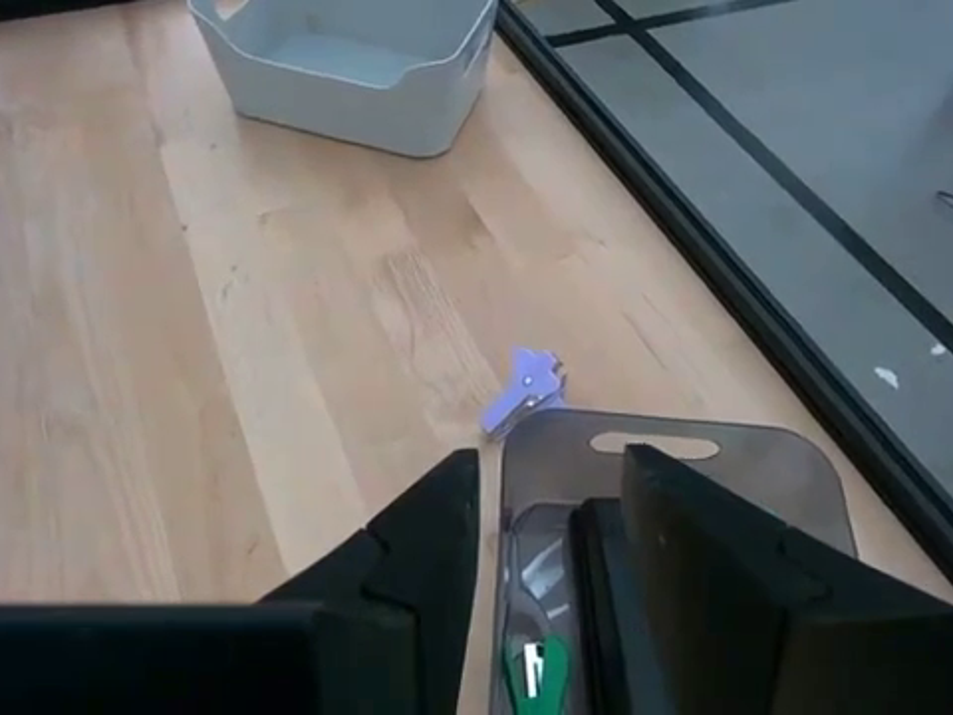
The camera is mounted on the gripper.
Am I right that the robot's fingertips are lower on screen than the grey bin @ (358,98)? yes
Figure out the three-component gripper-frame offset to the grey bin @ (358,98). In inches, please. left by 3.9; up by 2.8; forward by 15.0
